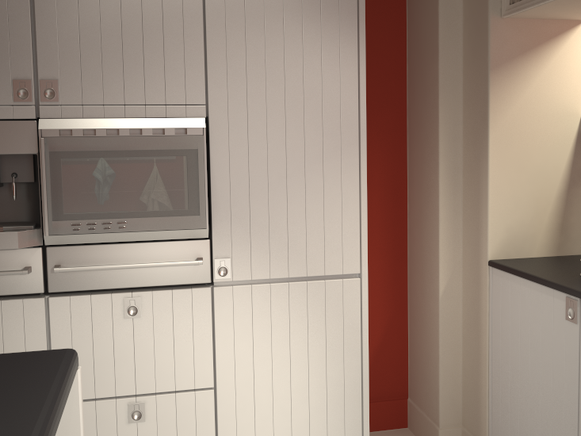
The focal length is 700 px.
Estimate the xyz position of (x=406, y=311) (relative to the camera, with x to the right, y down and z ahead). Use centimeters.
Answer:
(63, 51, 380)

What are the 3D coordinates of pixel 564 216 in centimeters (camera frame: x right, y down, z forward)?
(125, -1, 315)

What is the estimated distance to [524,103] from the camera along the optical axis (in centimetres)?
305

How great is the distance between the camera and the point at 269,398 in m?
2.93

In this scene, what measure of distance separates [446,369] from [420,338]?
10.6 inches

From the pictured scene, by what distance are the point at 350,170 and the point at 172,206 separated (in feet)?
2.42

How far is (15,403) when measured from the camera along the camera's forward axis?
1438 millimetres

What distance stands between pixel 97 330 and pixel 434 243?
1.61 meters

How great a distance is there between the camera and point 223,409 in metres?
2.90

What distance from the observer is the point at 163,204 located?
275 centimetres

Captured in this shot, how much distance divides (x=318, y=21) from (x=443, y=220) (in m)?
1.14

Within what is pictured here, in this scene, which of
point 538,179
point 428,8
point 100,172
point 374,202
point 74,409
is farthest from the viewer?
point 374,202

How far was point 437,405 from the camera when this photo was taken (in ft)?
11.3

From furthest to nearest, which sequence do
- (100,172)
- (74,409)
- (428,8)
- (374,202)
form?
(374,202), (428,8), (100,172), (74,409)

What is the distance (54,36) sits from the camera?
104 inches

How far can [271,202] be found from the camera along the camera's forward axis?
112 inches

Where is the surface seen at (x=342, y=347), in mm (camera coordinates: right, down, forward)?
(218, 546, 2967)

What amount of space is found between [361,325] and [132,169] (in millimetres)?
1148

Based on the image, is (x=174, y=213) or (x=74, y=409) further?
(x=174, y=213)

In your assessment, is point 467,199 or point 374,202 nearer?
point 467,199

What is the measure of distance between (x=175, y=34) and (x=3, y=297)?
3.96 ft

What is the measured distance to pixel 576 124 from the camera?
123 inches

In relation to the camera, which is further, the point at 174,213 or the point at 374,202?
the point at 374,202
